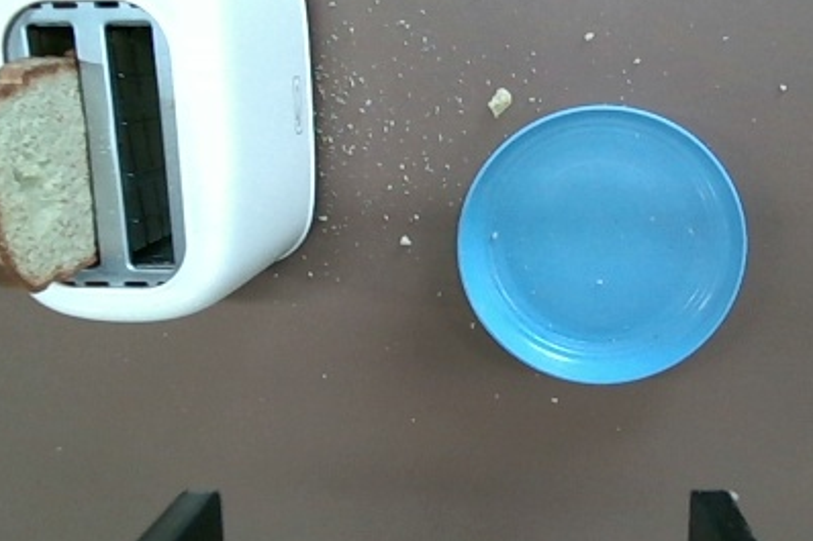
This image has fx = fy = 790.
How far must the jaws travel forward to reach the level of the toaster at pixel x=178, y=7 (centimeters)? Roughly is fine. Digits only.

24

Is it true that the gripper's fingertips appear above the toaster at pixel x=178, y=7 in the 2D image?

No.

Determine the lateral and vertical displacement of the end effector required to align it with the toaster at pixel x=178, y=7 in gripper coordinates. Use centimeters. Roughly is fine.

left 15, then up 14

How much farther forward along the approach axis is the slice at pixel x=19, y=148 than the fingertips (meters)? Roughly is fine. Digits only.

0.20

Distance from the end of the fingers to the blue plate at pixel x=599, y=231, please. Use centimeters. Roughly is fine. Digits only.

41

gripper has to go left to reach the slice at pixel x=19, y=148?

Yes.

